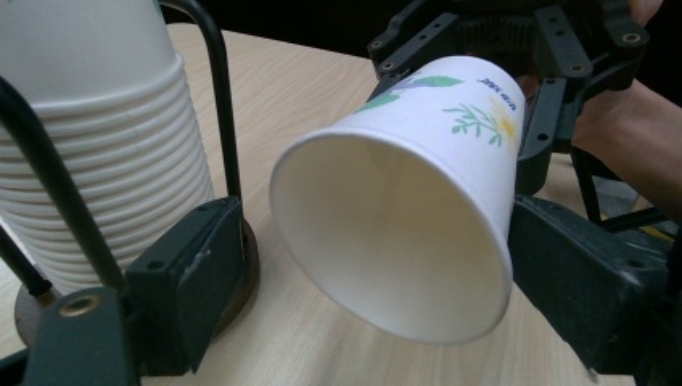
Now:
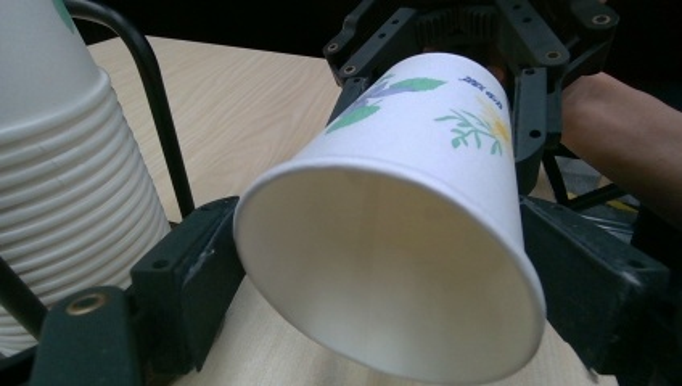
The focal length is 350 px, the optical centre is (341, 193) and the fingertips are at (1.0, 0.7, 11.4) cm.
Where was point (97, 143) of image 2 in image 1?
[169, 117]
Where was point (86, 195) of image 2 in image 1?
[154, 163]
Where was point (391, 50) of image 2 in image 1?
[430, 51]
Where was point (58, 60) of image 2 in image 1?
[147, 40]
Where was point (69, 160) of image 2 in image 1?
[148, 128]
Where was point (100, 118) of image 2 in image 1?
[173, 95]
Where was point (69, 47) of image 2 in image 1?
[155, 30]
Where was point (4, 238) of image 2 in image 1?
[87, 193]
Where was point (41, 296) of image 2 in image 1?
[112, 249]
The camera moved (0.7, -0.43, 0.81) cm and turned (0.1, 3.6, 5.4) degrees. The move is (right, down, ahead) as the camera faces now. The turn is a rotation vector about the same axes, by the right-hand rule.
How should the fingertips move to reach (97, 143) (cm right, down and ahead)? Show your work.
In image 1: (169, 117)
Lens distortion: small
Without the rotation = (169, 117) rotated by (-0.1, -3.6, -5.4) degrees = (134, 133)
Parallax in x = 134 - 97 = 37 px
Pixels from centre = 134 - 341 = -207 px
Depth = (focal length * move right - pixels from centre * move ahead) / parallax = (350 * 0.7 - (-207) * 0.81) / 37 = (245 - (-167.67)) / 37 = 412.67 / 37 = 11.2 cm
Right of the camera = (x - centre x) * depth / focal length = (97 - 341) * 11.2 / 350 = -7.8 cm
Down from the camera = (y - centre y) * depth / focal length = (143 - 193) * 11.2 / 350 = -1.6 cm
From the fingertips = (right, down, depth) - fingertips = (-7.8, -1.6, 11.2) - (1.0, 0.7, 11.4) = (-8.8, -2.3, -0.2) cm
Between the fingers? no
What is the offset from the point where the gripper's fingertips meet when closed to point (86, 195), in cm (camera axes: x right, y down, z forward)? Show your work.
In image 1: (154, 163)
Lens distortion: small
Without the rotation = (154, 163) rotated by (-0.1, -3.6, -5.4) degrees = (123, 182)
Parallax in x = 123 - 86 = 37 px
Pixels from centre = 123 - 341 = -218 px
Depth = (focal length * move right - pixels from centre * move ahead) / parallax = (350 * 0.7 - (-218) * 0.81) / 37 = (245 - (-176.58)) / 37 = 421.58 / 37 = 11.4 cm
Right of the camera = (x - centre x) * depth / focal length = (86 - 341) * 11.4 / 350 = -8.3 cm
Down from the camera = (y - centre y) * depth / focal length = (195 - 193) * 11.4 / 350 = 0.1 cm
From the fingertips = (right, down, depth) - fingertips = (-8.3, 0.1, 11.4) - (1.0, 0.7, 11.4) = (-9.3, -0.6, 0.0) cm
Between the fingers? no
